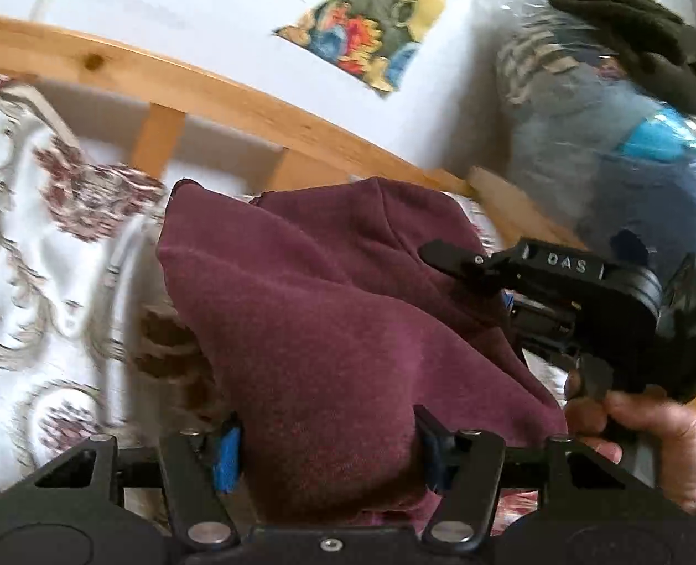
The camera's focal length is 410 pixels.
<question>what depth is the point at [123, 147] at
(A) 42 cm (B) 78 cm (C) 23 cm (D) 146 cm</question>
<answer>(A) 42 cm</answer>
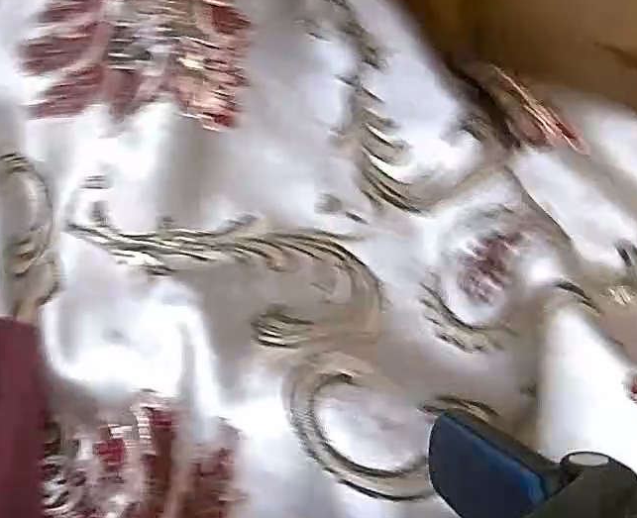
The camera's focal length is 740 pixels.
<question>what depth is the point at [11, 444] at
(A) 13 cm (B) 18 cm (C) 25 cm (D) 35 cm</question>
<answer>(C) 25 cm</answer>
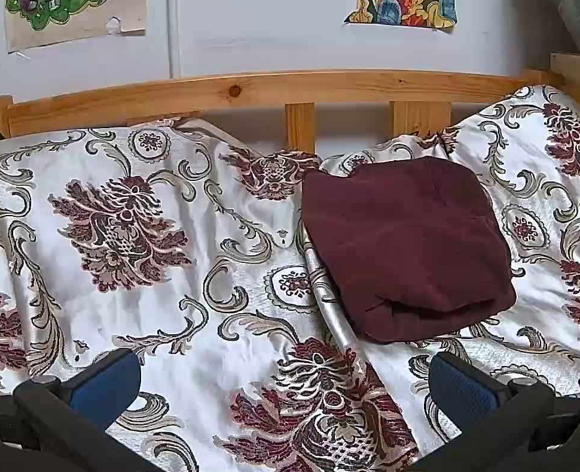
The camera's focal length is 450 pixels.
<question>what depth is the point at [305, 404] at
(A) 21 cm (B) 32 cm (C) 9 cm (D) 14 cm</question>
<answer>(B) 32 cm</answer>
